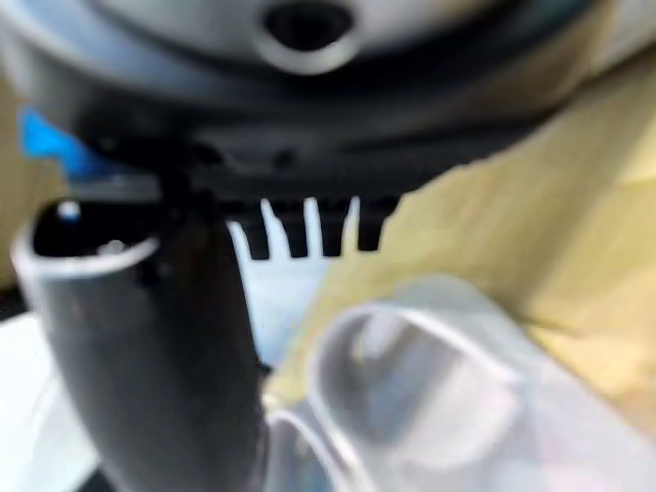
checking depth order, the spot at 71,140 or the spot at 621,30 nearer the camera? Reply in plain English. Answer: The spot at 71,140 is closer.
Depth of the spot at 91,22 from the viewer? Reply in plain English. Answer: It's 38 millimetres away.
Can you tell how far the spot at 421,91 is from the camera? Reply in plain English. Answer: Somewhere near 45 millimetres.
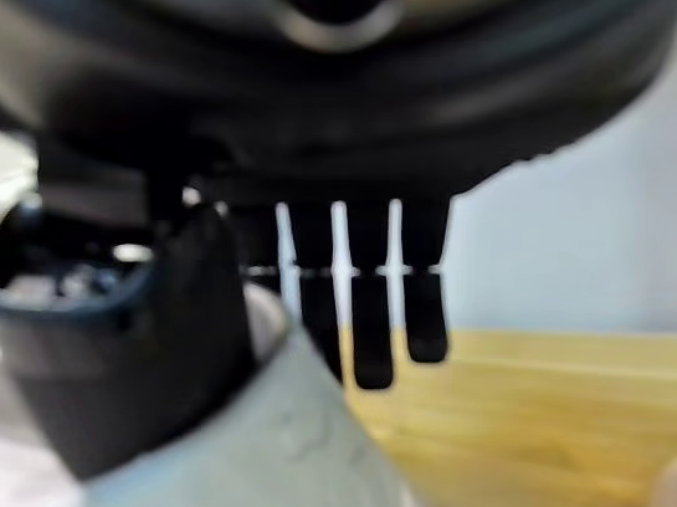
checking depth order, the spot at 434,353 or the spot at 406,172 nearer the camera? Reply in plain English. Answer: The spot at 406,172 is closer.
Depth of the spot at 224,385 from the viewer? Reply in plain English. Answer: It's 69 millimetres away.
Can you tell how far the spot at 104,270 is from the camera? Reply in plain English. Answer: Somewhere near 61 millimetres.
